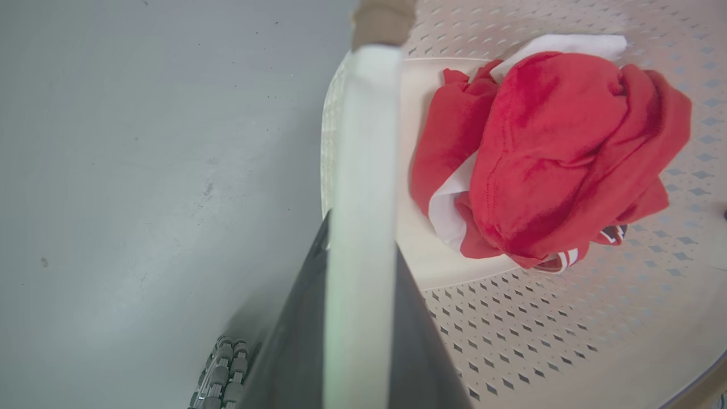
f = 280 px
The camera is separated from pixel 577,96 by 18.2 cm.
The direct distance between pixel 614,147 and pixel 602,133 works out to 1.2 cm.
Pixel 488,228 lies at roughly 20.1 cm from the camera.
